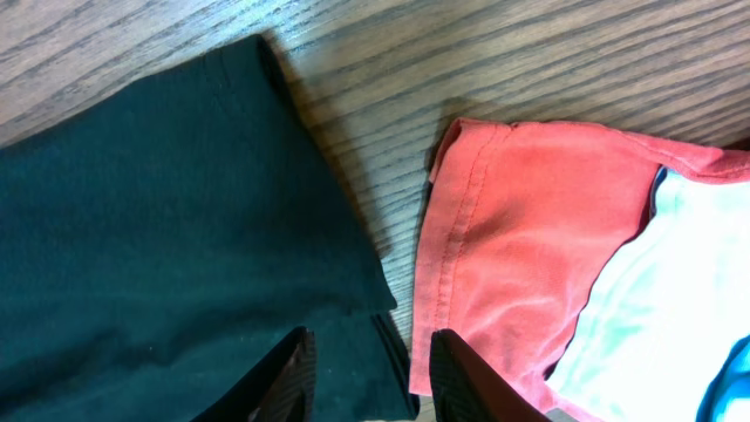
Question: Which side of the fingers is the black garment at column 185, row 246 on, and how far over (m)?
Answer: Around 0.079 m to the left.

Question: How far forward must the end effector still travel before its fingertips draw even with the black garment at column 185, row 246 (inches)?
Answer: It's 2.6 in.

